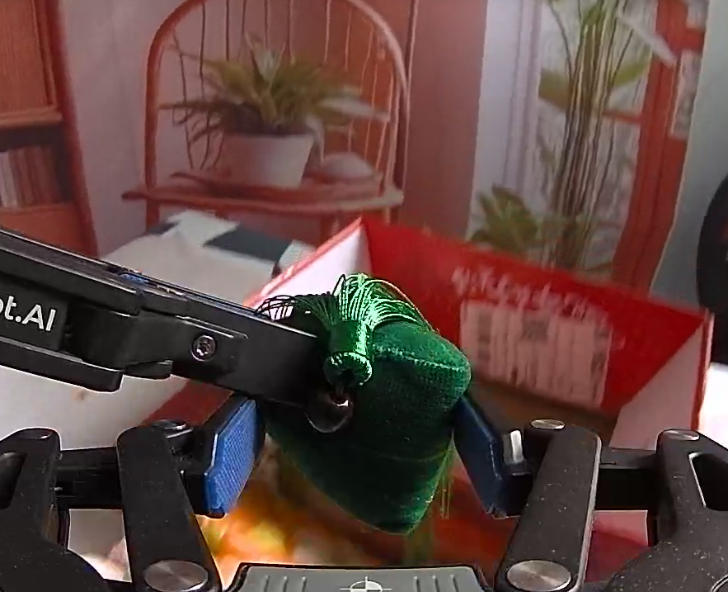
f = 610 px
Operator: In this picture, how far from the camera is the point at (655,138)? (in centimetres) No need to be exact.
Robot: 95 centimetres.
Operator: What's the camera depth reading for the point at (628,359)? (in centimetres) No need to be exact.
Robot: 46 centimetres.
Operator: Determine whether the point at (215,192) is positioned farther from the camera than the point at (49,263). Return a boolean.
Robot: True
Operator: How far into the scene is the point at (69,234), counting from the camera? (in centimetres) No need to be exact.
Robot: 102 centimetres.
